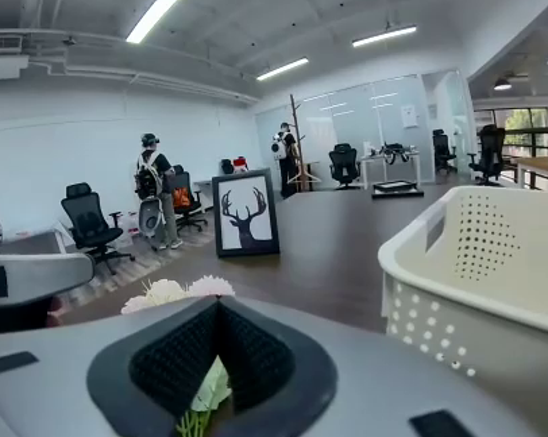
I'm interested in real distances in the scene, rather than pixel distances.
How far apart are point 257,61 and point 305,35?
1.396m

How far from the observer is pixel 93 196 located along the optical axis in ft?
6.802

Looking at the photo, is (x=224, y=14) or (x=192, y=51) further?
(x=192, y=51)

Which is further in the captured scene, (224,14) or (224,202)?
(224,14)

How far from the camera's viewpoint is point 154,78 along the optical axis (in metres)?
2.669

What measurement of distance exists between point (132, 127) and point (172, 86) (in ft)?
3.809

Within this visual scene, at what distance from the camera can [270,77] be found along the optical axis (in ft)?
15.881

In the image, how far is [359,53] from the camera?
373.1 centimetres

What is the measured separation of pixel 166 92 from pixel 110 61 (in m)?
1.340

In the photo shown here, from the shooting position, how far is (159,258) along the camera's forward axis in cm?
223.5

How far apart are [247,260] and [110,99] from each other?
3900mm

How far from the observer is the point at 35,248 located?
161.3cm

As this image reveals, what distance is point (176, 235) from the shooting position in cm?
271.5

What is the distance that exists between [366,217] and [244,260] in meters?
0.396

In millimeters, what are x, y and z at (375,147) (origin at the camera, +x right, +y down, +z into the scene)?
(2105, -1369, 3958)

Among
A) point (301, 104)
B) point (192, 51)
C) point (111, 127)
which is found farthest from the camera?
point (301, 104)

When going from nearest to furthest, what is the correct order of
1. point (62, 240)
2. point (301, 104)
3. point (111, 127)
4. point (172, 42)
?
1. point (62, 240)
2. point (111, 127)
3. point (172, 42)
4. point (301, 104)

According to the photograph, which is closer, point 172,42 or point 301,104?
point 172,42

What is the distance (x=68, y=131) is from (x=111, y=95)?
3.391 feet

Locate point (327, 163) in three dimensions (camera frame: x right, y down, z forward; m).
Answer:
(1.312, -1.289, 4.897)

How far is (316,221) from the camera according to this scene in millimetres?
658

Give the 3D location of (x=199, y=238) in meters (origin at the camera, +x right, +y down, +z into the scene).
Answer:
(-1.083, 0.302, 2.850)

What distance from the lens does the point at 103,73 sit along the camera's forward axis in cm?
193.3
